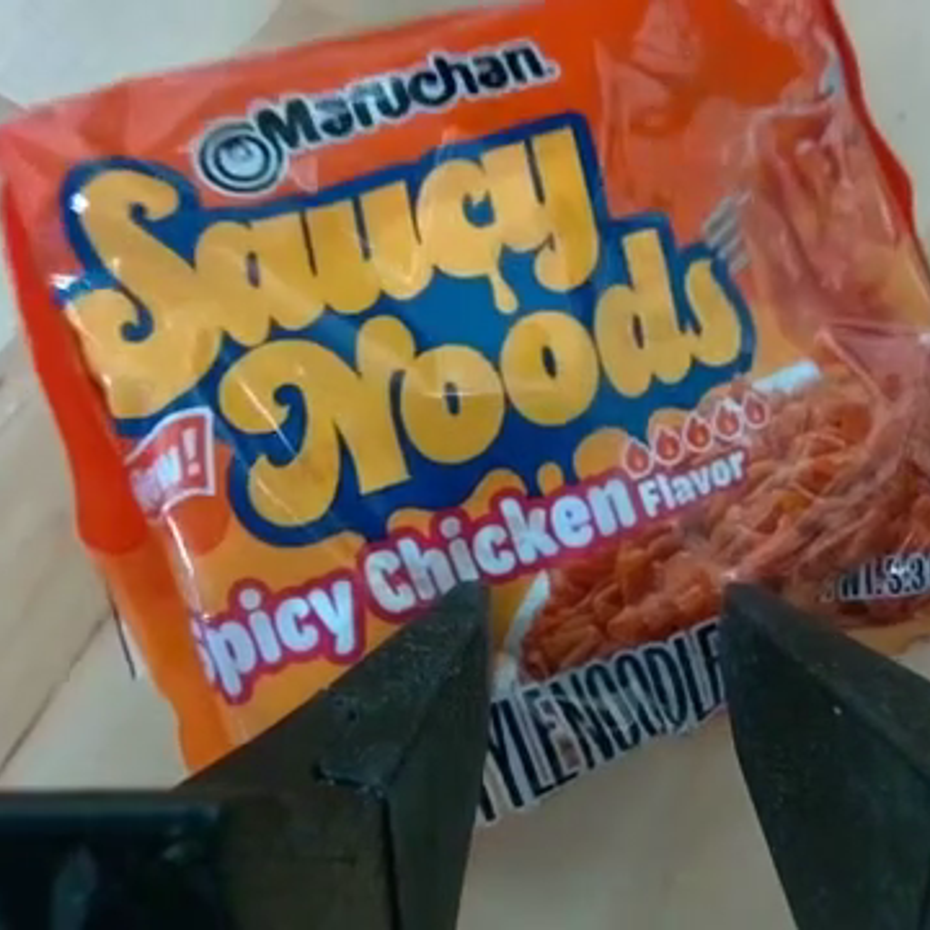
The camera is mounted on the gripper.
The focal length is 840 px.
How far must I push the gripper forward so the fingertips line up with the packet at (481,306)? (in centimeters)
About 1.1 cm

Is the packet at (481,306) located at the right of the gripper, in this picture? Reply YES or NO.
NO

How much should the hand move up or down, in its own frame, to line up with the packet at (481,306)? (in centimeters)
Up by 3.9 cm

